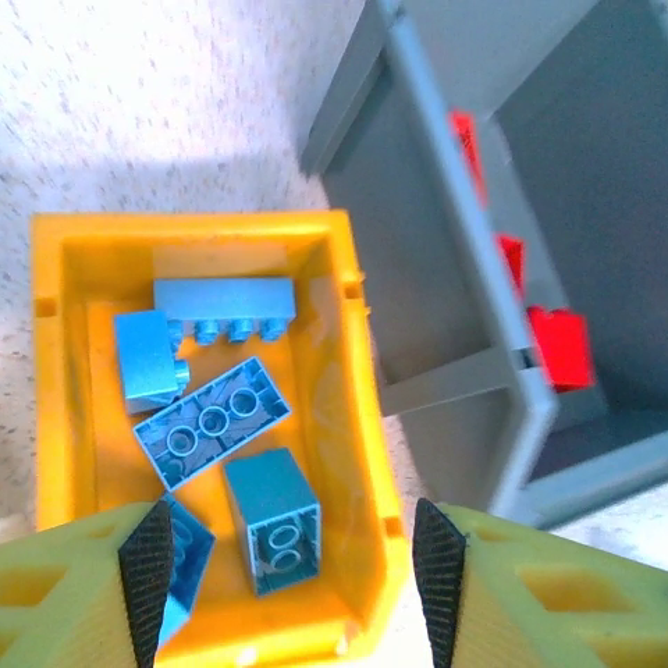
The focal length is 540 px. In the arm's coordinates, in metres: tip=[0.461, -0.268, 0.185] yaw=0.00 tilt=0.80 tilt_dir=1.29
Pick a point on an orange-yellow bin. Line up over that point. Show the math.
Orange-yellow bin: at (355, 418)
Going straight down, the gripper lands at: (196, 509)
Error right in the picture ≈ 0.050 m
Error up in the picture ≈ 0.034 m
Picture right, in the arm's axes = (cos(yaw), sin(yaw)) = (cos(0.00), sin(0.00)) = (1.000, 0.000)
Picture up, in the arm's axes = (-sin(yaw), cos(yaw)) = (0.000, 1.000)
Move = error right × picture right + error up × picture up = 0.050 × (1.000, 0.000) + 0.034 × (0.000, 1.000) = (0.050, 0.034) m
New position = tip + move = (0.461, -0.268) + (0.050, 0.034) = (0.511, -0.234) m
Distance to move = √(0.050² + 0.034²) = 0.060 m
Lined up before the move (within 0.02 m)? 0.060 ≥ 0.02, so no
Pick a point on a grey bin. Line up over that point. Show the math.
Grey bin: at (496, 390)
Going straight down, the gripper lands at: (196, 509)
Error right in the picture ≈ 0.094 m
Error up in the picture ≈ 0.042 m
Picture right, in the arm's axes = (cos(yaw), sin(yaw)) = (cos(0.00), sin(0.00)) = (1.000, 0.000)
Picture up, in the arm's axes = (-sin(yaw), cos(yaw)) = (0.000, 1.000)
Move = error right × picture right + error up × picture up = 0.094 × (1.000, 0.000) + 0.042 × (0.000, 1.000) = (0.094, 0.042) m
New position = tip + move = (0.461, -0.268) + (0.094, 0.042) = (0.555, -0.226) m
Distance to move = √(0.094² + 0.042²) = 0.103 m
Lined up before the move (within 0.02 m)? 0.103 ≥ 0.02, so no
